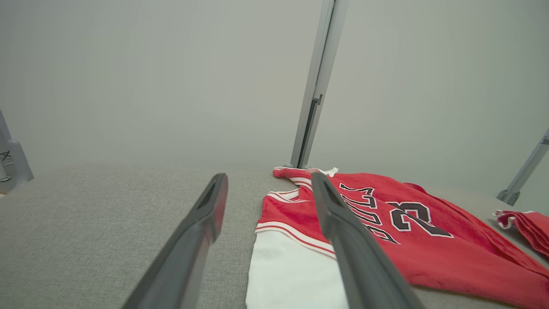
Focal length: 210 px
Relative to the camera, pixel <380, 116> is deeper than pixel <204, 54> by 0.137 meters.
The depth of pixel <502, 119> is 0.764 meters.
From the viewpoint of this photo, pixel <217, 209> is 0.082 meters away.
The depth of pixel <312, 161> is 0.792 meters.
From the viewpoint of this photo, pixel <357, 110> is 0.714 meters away.
